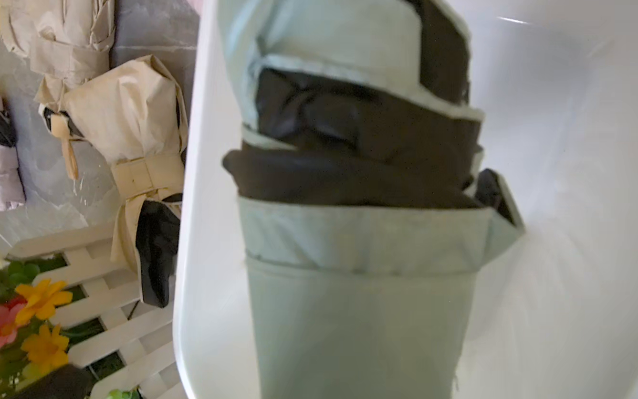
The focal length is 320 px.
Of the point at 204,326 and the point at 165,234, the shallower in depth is the point at 204,326.
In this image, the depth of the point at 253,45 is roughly 6.1 centimetres.
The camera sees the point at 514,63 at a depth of 18.7 centimetres.
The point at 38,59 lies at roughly 35.6 centimetres from the camera.
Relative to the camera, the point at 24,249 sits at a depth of 32.2 centimetres.
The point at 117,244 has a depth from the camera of 31.4 centimetres.
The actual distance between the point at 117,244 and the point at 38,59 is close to 20.1 centimetres.
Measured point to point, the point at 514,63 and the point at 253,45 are 18.9 centimetres apart.
